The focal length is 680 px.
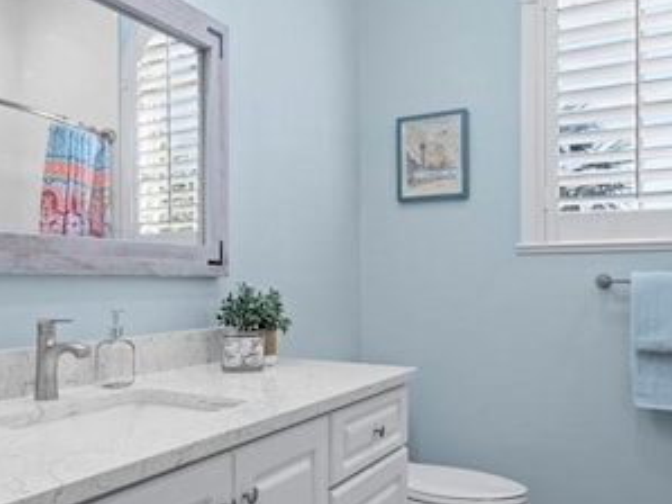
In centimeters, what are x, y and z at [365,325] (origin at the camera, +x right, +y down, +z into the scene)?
(11, 31, 291)

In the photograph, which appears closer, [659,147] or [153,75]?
[153,75]

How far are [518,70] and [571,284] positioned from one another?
813mm

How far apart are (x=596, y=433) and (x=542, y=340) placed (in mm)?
361

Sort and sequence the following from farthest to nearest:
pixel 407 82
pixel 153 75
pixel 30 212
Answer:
1. pixel 407 82
2. pixel 153 75
3. pixel 30 212

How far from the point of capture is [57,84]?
1.49 meters

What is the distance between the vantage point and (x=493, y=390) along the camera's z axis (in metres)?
2.67

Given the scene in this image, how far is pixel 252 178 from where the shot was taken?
2.21 meters

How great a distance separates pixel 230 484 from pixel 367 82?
2.17m

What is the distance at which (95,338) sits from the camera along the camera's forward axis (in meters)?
1.57

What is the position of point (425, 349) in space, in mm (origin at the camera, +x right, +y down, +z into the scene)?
(346, 396, 2791)

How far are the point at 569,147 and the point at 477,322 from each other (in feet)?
2.36

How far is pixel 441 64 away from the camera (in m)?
2.80

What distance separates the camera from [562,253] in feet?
8.48

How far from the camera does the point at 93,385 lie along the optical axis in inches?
59.1

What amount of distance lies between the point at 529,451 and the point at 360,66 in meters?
1.68

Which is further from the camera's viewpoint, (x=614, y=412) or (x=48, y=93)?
(x=614, y=412)

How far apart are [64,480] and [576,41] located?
2.38m

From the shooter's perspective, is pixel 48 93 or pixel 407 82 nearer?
pixel 48 93

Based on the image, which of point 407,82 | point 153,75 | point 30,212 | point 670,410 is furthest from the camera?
point 407,82

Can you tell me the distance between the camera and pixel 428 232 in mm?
2806

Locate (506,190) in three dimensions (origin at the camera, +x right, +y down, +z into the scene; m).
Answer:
(0.62, -0.23, 2.68)

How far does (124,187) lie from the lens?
5.52ft
